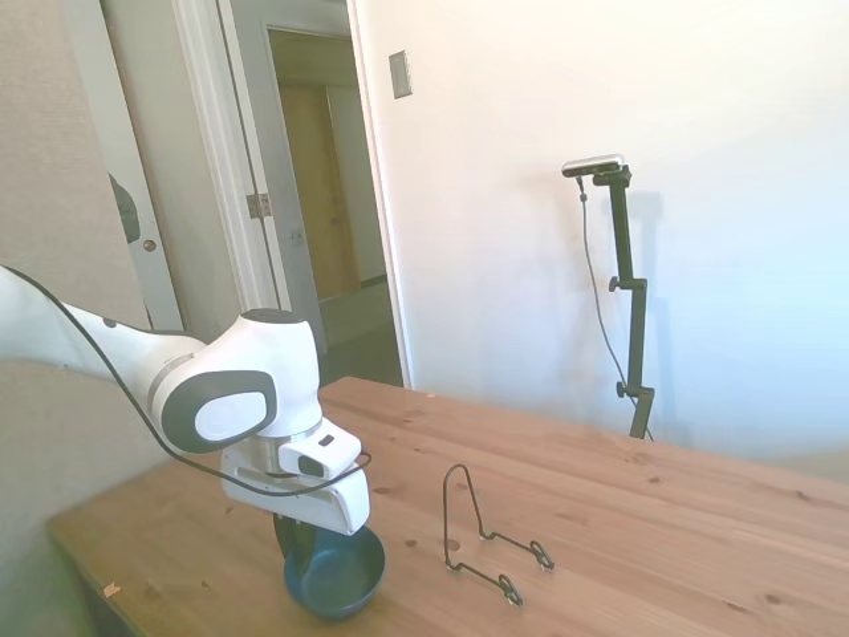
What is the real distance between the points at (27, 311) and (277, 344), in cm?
21.1
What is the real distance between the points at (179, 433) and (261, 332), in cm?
12.2
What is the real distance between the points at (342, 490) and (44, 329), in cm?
32.8
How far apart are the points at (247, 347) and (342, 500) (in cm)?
20.0
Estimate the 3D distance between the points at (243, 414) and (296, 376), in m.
0.070
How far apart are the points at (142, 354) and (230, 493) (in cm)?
21.3
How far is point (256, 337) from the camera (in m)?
0.538
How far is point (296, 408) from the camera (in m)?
0.575
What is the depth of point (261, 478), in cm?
63.5
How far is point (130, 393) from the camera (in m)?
0.563
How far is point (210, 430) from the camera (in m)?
0.501
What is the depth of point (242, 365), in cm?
52.6
